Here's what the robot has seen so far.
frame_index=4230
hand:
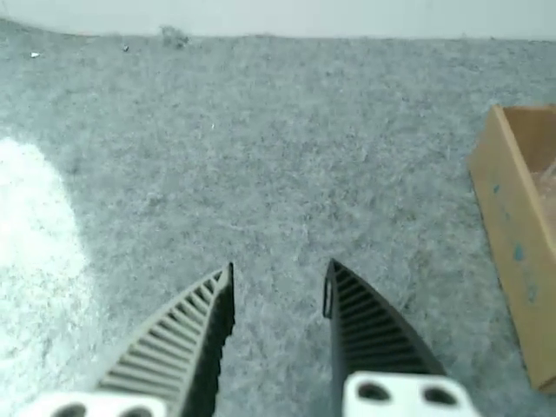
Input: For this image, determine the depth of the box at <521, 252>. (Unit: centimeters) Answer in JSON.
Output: {"value_cm": 18.5}
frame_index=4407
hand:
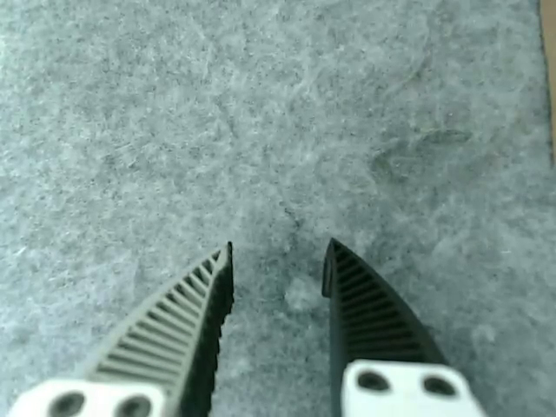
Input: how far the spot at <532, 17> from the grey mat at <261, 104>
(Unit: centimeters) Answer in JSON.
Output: {"value_cm": 11.5}
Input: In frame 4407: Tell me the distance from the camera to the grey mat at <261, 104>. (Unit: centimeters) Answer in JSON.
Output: {"value_cm": 15.4}
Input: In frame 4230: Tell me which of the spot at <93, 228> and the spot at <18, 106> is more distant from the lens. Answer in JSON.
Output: {"value": "spot at <18, 106>"}
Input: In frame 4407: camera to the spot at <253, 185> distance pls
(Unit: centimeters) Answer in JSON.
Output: {"value_cm": 14.7}
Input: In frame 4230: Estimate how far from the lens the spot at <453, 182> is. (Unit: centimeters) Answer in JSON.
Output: {"value_cm": 23.9}
